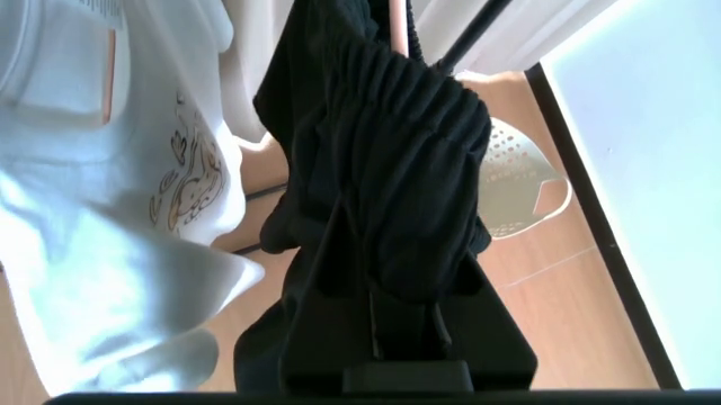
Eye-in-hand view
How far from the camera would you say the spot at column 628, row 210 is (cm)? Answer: Depth: 136.6 cm.
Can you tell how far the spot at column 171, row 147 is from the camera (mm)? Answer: 379 mm or so.
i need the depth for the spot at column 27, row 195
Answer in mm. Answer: I'd estimate 187 mm.
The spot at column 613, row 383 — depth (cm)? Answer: It's roughly 140.0 cm from the lens.
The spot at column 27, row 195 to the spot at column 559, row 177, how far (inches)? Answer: That's roughly 47.8 in.
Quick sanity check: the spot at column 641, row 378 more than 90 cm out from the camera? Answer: Yes.
